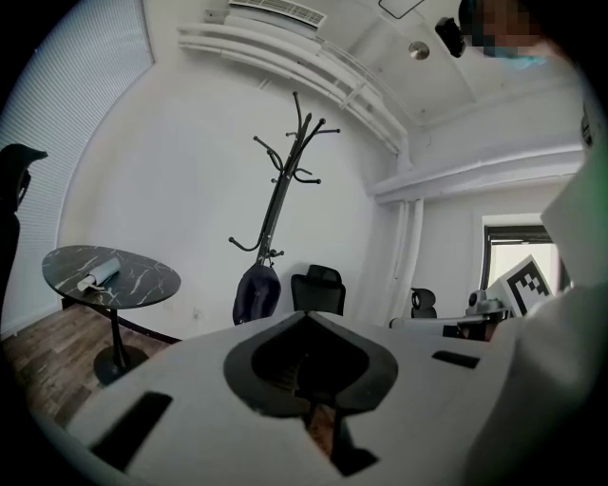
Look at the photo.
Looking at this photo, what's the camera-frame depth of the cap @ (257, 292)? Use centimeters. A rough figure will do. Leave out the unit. 41
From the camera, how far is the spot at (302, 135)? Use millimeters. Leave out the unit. 557
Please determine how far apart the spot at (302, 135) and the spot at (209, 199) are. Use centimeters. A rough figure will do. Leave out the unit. 82
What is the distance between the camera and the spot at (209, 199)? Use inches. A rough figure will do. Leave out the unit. 37
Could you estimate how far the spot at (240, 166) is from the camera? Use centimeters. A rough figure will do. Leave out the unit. 104
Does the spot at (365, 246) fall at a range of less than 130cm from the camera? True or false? false
